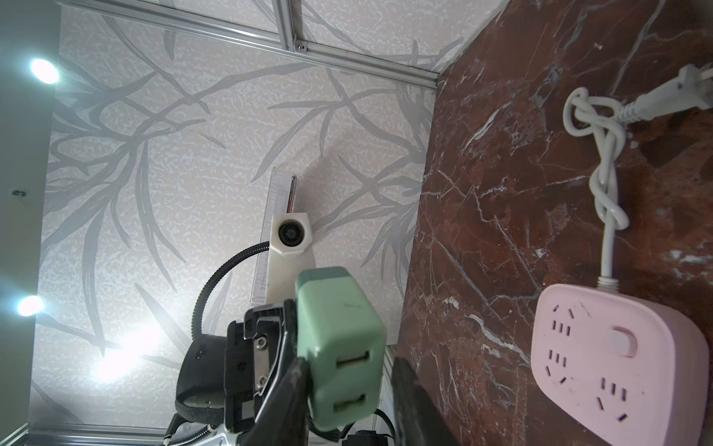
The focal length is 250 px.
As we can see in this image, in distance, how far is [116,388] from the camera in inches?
26.73

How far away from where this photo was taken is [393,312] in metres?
0.75

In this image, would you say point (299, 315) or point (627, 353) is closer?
point (299, 315)

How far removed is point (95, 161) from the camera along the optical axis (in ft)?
2.10

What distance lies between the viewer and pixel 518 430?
0.28m

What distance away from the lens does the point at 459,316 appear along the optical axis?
41.7 cm

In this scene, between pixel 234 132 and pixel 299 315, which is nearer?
pixel 299 315

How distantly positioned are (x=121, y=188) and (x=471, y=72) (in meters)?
0.86

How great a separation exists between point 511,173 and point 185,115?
74.6cm

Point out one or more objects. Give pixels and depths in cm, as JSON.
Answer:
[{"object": "plug", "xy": [339, 348], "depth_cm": 8.0}]

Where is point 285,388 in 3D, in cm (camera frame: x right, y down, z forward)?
(-1.9, 4.6, 7.5)

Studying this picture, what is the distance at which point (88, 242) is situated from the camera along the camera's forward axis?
25.52 inches

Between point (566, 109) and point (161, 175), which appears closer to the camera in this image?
point (566, 109)

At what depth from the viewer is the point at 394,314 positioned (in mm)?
752

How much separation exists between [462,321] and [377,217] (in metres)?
0.38

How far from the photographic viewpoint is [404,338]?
63.1 centimetres

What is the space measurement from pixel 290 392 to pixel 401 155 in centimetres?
71.3

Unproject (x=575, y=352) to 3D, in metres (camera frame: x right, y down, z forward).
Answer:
(0.189, 0.099, 0.208)
